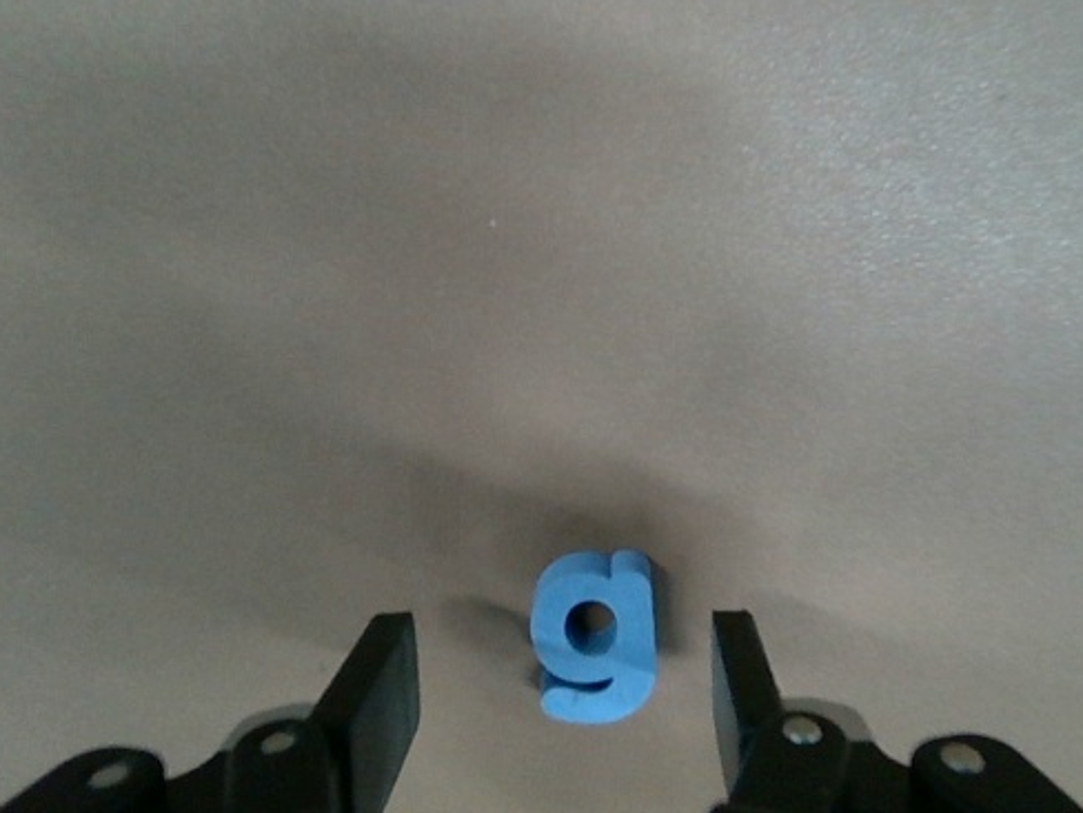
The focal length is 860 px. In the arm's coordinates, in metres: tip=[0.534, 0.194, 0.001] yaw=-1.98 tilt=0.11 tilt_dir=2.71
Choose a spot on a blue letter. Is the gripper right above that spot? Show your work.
Blue letter: pixel (593, 611)
Where the gripper would land: (563, 649)
Error right in the image ≈ 0.005 m
Error up in the image ≈ 0.006 m
Image right, in the arm's axes = (cos(yaw), sin(yaw)) = (cos(-1.98), sin(-1.98)) = (-0.398, -0.917)
Image up, in the arm's axes = (-sin(yaw), cos(yaw)) = (0.917, -0.398)
Move = error right · image right + error up · image up = 0.005 · (-0.398, -0.917) + 0.006 · (0.917, -0.398) = (0.004, -0.007) m
Target = tip + move = (0.534, 0.194) + (0.004, -0.007) = (0.538, 0.187) m
Distance to move = √(0.004² + (-0.007)²) = 0.008 m
Lined up (within 0.02 m)? 0.008 < 0.02, so yes
